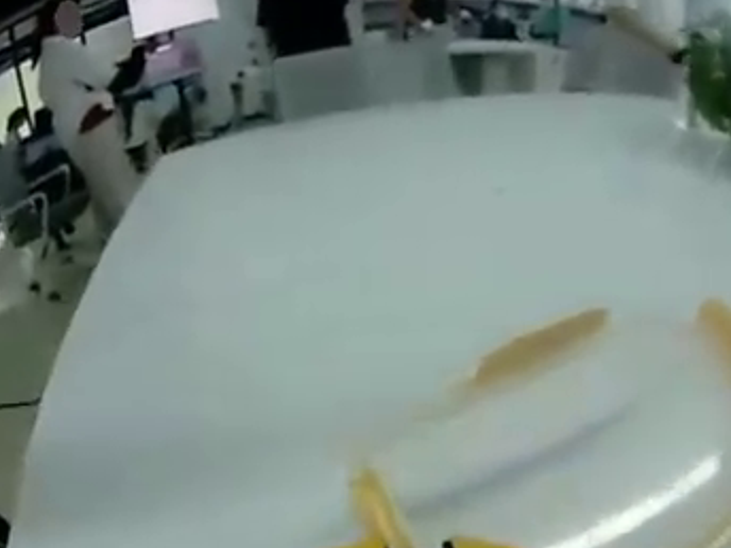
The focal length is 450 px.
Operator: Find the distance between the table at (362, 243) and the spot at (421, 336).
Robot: 15.8 centimeters.
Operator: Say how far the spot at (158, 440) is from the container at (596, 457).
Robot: 27.2 centimeters.
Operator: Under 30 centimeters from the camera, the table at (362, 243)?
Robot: No.
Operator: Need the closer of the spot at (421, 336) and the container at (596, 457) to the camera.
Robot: The container at (596, 457).
